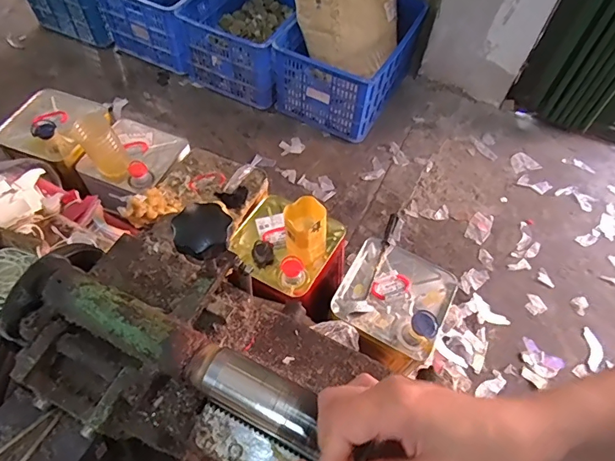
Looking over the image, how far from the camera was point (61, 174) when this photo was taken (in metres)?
1.22

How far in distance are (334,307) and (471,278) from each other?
68.8cm

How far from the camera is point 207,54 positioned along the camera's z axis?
1.74 meters

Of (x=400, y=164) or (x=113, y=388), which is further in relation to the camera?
(x=400, y=164)

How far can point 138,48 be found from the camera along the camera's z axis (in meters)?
1.92

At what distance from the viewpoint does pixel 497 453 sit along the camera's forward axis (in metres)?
0.21

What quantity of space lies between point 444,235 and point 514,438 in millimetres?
1397

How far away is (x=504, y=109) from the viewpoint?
76.85 inches

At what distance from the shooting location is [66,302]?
337 millimetres

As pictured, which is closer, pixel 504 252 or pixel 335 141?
pixel 504 252

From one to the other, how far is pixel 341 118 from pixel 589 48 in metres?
0.92

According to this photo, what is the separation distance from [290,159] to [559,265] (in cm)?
105.1

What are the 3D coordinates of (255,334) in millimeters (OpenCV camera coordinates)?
(-44, 89, 371)

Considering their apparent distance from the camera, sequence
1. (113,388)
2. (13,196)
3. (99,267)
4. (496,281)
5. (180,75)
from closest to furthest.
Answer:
(113,388)
(99,267)
(13,196)
(496,281)
(180,75)

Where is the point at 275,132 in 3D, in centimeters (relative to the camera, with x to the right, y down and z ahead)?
(-13.2, -39.9, 178.6)

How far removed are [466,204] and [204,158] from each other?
3.225ft

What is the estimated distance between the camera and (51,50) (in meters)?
1.98

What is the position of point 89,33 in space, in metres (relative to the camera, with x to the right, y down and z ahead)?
(-0.976, -0.882, 1.960)

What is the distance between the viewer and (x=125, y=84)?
6.212 feet

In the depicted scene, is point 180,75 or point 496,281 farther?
point 180,75

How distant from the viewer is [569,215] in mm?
1681

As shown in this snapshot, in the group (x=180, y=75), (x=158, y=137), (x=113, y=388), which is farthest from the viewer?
(x=180, y=75)

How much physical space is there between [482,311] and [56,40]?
2.16m
